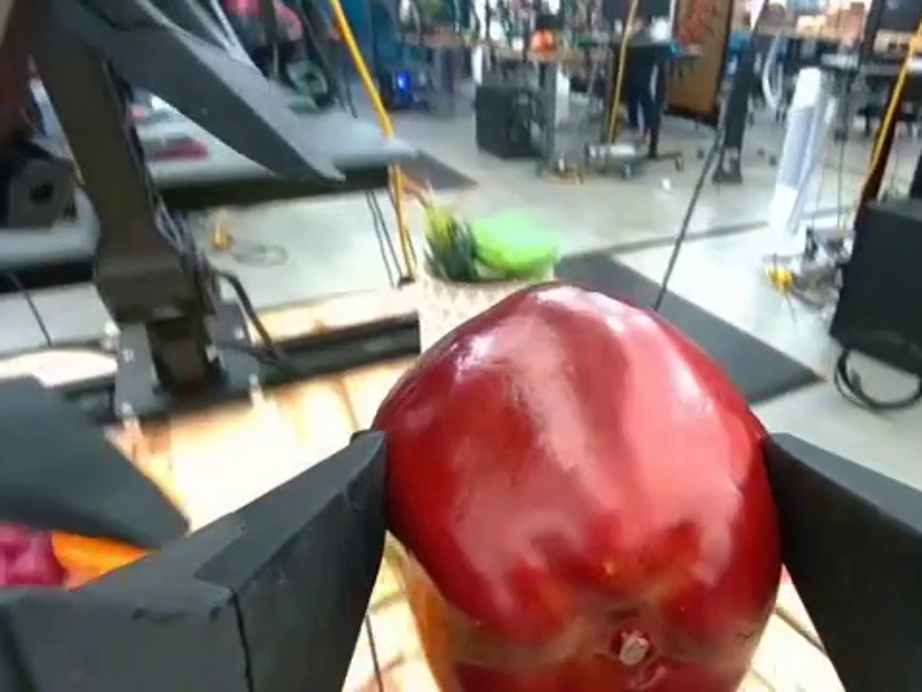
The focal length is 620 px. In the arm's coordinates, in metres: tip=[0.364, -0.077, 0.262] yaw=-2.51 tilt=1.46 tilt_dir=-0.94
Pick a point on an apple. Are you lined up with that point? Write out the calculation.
Apple: at (569, 479)
Going straight down, the gripper lands at: (584, 455)
Gap right in the picture ≈ -0.004 m
Gap up in the picture ≈ -0.017 m
Picture right, in the arm's axes = (cos(yaw), sin(yaw)) = (cos(-2.51), sin(-2.51)) = (-0.807, -0.590)
Picture up, in the arm's axes = (-sin(yaw), cos(yaw)) = (0.590, -0.807)
Move = gap right × picture right + gap up × picture up = -0.004 × (-0.807, -0.590) + (-0.017) × (0.590, -0.807) = (-0.007, 0.016) m
Target = tip + move = (0.364, -0.077) + (-0.007, 0.016) = (0.357, -0.061) m
Distance to move = √((-0.007)² + 0.016²) = 0.017 m
Lined up (within 0.02 m)? 0.017 < 0.02, so yes
